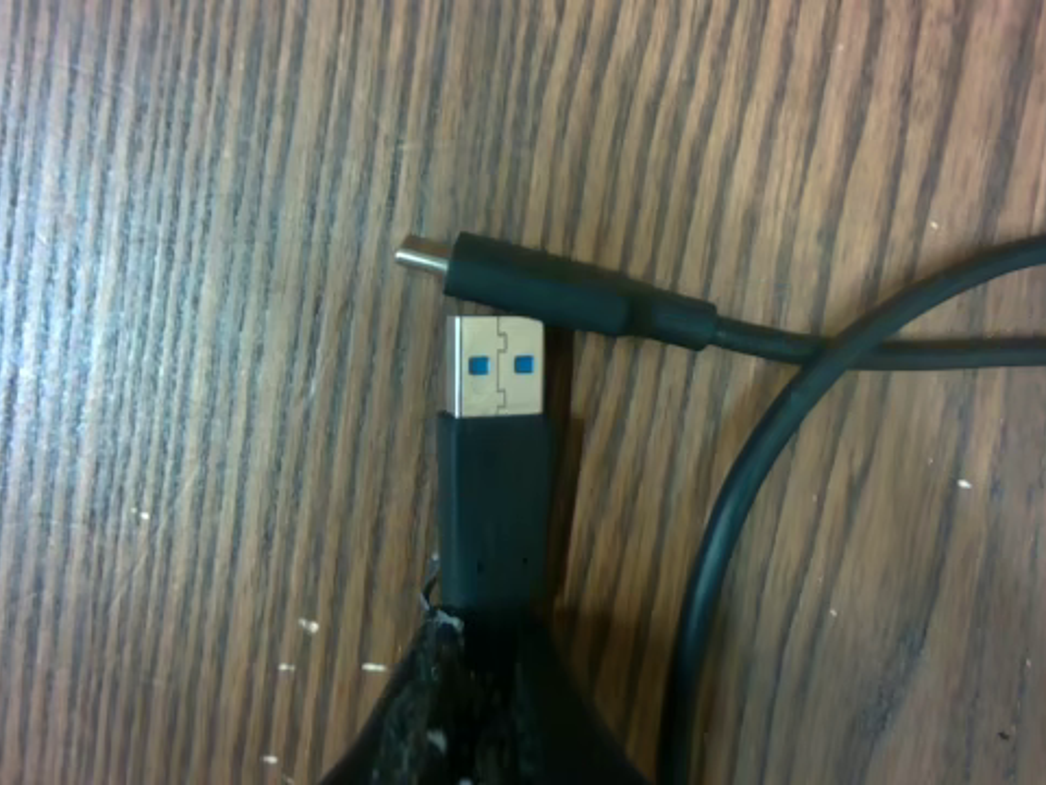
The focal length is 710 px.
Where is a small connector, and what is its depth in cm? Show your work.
Position in the image: (495, 358)
Endpoints: (495, 317), (495, 415)
Apparent size = 415 − 317 = 98 px
True size ≈ 1.3 cm
Distance from the camera = focal length × true size / apparent size = 710 × 1.3 / 98 = 9.4 cm
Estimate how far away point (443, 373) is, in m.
0.10
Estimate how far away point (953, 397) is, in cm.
10.1
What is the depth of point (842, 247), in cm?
9.9
